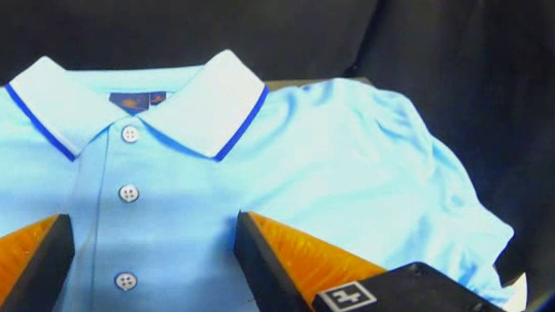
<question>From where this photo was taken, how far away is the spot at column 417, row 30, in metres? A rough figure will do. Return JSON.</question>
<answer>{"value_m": 0.74}</answer>
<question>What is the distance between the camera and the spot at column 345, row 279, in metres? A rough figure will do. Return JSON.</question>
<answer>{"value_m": 0.11}</answer>
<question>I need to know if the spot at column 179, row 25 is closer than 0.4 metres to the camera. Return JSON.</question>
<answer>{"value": false}</answer>
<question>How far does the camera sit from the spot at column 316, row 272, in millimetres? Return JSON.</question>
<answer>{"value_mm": 113}</answer>
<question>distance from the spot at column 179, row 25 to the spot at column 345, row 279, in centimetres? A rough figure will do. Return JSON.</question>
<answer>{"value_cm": 64}</answer>
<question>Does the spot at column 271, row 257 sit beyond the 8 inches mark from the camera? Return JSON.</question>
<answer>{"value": false}</answer>
